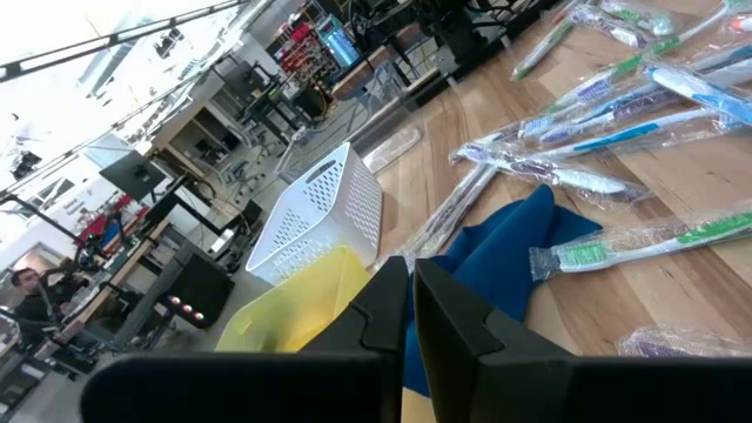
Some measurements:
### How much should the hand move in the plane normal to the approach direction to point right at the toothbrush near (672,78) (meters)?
You'd move 0.217 meters right and 0.056 meters up.

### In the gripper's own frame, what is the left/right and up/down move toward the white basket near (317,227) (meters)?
Move 0.078 meters left and 0.100 meters down.

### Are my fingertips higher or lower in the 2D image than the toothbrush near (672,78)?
The fingertips are lower in the 2D image.

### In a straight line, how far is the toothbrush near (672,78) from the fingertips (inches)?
roughly 12.2 inches

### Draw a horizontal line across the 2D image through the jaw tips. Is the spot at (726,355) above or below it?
In the 2D image, the spot at (726,355) is below the jaw tips.

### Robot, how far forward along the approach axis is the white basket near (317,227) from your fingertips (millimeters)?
About 291 millimeters along the axis.

